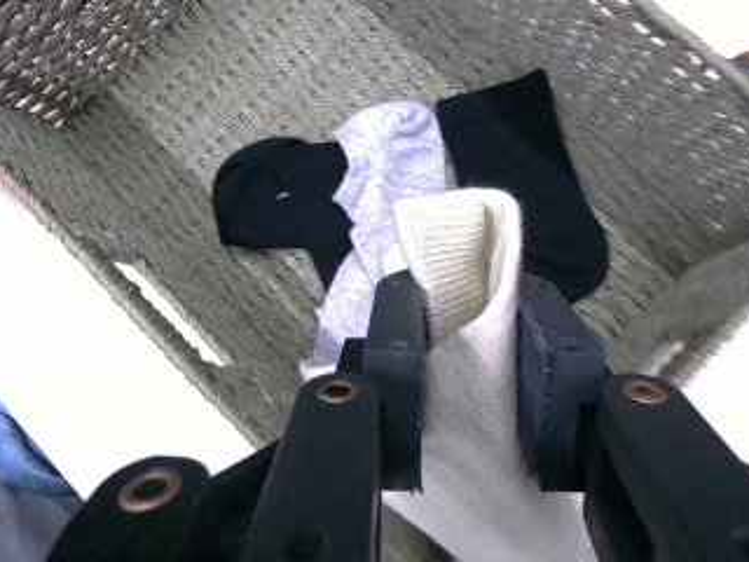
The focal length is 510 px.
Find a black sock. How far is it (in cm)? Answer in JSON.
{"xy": [277, 211], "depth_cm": 33.1}
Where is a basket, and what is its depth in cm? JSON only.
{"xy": [101, 94], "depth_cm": 35.8}
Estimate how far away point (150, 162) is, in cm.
35.3
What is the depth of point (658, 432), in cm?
6.5
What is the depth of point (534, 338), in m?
0.09
